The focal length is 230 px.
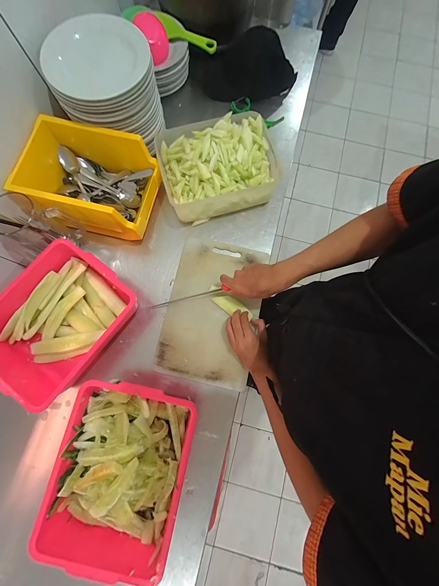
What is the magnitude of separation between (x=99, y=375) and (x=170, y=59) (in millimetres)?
876

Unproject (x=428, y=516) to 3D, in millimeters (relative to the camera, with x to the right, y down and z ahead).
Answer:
(141, 151, 153)

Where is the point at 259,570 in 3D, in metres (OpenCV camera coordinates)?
(0.213, 1.492, 1.222)

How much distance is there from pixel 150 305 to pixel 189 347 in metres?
0.149

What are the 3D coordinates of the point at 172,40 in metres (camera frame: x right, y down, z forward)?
(-0.132, -0.713, 0.641)

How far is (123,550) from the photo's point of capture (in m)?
0.416

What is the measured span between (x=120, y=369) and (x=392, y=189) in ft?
2.085

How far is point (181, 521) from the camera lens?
47.9 cm

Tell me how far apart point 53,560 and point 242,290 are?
576 mm

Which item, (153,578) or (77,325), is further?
(77,325)

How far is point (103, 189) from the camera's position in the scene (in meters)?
0.597

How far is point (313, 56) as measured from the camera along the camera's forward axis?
2.527 feet

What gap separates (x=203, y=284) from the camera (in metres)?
0.581

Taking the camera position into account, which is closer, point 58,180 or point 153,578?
point 153,578

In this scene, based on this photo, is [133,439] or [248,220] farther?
[248,220]

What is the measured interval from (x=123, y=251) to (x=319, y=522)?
637 mm

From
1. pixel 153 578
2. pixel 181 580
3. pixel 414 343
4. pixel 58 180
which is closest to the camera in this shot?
pixel 414 343

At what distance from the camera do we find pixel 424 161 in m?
1.680

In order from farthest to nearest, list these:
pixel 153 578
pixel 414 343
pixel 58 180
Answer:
pixel 58 180 > pixel 153 578 > pixel 414 343

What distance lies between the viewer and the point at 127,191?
23.85 inches

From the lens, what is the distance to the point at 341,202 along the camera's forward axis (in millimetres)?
1677

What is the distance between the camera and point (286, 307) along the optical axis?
454 mm

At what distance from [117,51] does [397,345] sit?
0.758 metres
